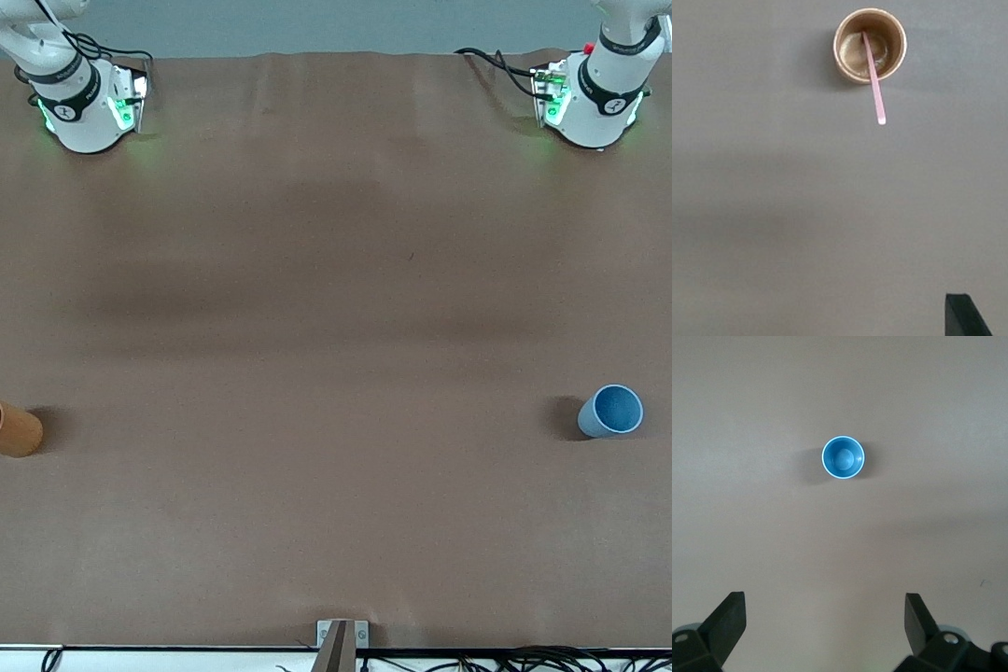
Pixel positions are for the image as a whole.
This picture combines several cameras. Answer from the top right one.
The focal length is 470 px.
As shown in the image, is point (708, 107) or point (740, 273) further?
point (740, 273)

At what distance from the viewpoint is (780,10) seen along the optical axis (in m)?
0.623

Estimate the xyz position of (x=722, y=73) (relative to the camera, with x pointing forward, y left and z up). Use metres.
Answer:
(0.639, 0.162, 0.131)

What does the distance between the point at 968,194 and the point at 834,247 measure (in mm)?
205

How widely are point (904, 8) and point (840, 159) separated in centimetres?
22.5

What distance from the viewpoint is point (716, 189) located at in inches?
26.27

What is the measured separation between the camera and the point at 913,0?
620mm

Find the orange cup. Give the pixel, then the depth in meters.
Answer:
(876, 44), 0.621 meters

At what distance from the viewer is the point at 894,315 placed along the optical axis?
2.290 feet

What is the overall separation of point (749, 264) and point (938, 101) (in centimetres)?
35.5

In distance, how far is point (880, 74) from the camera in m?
0.576

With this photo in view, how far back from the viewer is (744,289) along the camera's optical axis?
27.27 inches

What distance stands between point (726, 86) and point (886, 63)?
22.1cm

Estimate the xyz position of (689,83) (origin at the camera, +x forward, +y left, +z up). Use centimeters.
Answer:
(64.1, 20.8, 11.8)

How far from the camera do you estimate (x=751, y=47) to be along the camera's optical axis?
63.2 centimetres

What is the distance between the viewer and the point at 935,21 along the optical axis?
0.625m

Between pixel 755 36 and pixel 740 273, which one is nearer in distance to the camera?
pixel 755 36
